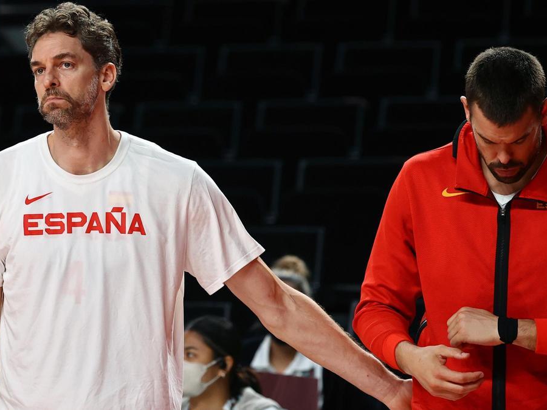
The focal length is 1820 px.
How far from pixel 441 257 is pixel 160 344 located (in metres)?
0.75

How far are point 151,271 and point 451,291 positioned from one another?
2.53 ft

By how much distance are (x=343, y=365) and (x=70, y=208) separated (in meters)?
0.99

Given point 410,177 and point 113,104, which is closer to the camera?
point 410,177

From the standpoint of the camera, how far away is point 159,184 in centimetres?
478

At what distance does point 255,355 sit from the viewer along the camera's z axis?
28.9 feet

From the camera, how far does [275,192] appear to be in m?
11.7

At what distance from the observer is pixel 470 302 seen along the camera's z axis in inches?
177

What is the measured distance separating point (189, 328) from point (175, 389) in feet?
11.1

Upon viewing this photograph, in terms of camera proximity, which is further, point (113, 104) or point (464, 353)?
point (113, 104)

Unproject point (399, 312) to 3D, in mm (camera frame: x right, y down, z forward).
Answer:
(332, 284, 4807)

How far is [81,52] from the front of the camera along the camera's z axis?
479 centimetres

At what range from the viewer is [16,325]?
460 cm

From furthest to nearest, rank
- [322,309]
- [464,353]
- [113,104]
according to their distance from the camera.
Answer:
[113,104] → [322,309] → [464,353]

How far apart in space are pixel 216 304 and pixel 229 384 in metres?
1.65

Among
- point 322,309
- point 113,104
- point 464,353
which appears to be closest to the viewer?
point 464,353

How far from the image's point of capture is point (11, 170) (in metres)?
4.77

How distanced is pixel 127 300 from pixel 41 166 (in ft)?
1.49

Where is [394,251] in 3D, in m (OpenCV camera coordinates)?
(0.32, 0.12, 4.76)

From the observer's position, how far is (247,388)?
7876mm

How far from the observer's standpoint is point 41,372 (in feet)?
14.8

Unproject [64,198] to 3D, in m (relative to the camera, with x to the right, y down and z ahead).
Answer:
(-0.53, -0.02, 4.65)

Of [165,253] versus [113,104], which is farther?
[113,104]
